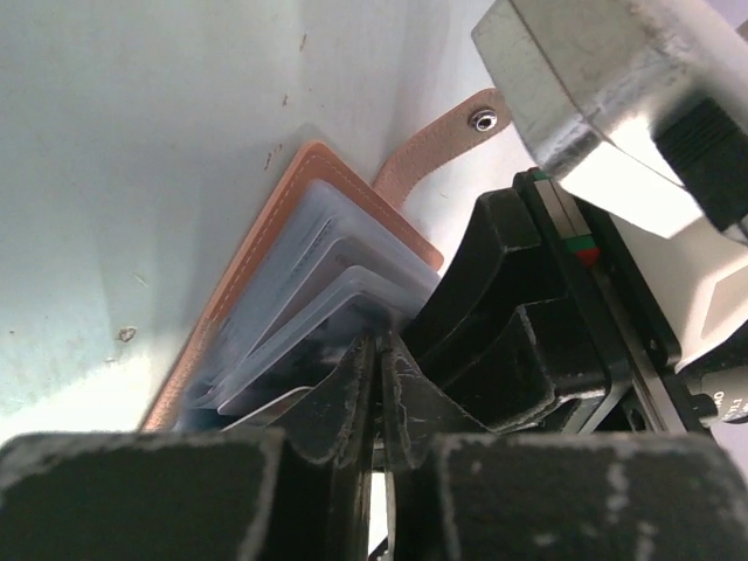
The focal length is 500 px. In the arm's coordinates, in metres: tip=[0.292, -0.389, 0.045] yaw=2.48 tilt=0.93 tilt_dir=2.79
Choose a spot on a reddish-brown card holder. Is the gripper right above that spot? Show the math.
Reddish-brown card holder: pixel (296, 187)
Going straight down, the gripper lands at: (377, 342)
Error right in the image ≈ 0.002 m
Error up in the image ≈ 0.040 m
Image right, in the arm's axes = (cos(yaw), sin(yaw)) = (cos(2.48), sin(2.48)) = (-0.789, 0.614)
Image up, in the arm's axes = (-sin(yaw), cos(yaw)) = (-0.614, -0.789)
Move = error right × image right + error up × image up = 0.002 × (-0.789, 0.614) + 0.040 × (-0.614, -0.789) = (-0.026, -0.030) m
Target = tip + move = (0.292, -0.389) + (-0.026, -0.030) = (0.266, -0.419) m
Distance to move = √((-0.026)² + (-0.030)²) = 0.040 m
Lined up (within 0.02 m)? 0.040 ≥ 0.02, so no
